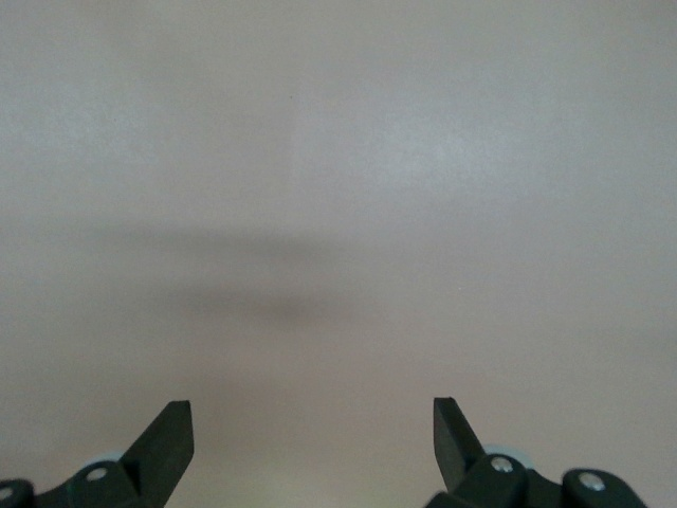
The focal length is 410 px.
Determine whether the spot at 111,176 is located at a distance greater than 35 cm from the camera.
yes
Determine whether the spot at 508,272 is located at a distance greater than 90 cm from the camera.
no
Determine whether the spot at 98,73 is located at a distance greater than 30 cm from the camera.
yes
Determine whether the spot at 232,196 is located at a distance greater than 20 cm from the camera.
yes
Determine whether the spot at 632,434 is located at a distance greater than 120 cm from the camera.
no
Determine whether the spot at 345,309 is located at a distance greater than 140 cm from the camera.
no
